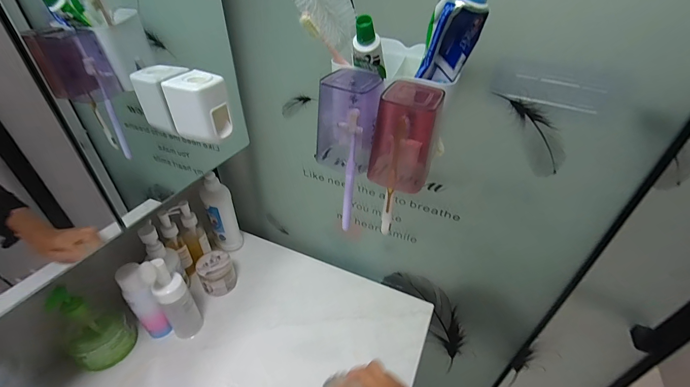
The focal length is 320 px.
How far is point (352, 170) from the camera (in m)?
0.419
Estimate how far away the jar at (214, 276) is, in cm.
64.0
